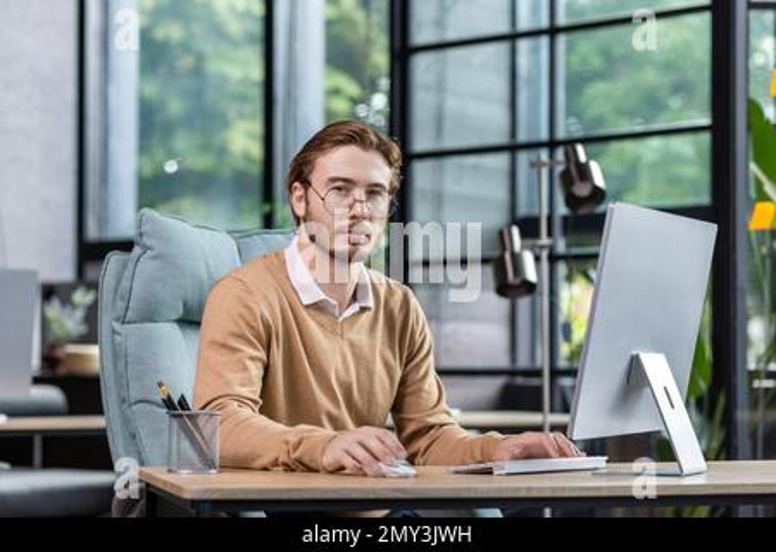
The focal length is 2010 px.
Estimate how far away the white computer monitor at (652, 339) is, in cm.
273.2
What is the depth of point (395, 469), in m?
2.546
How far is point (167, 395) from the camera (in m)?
2.677
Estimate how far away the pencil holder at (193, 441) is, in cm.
256.8
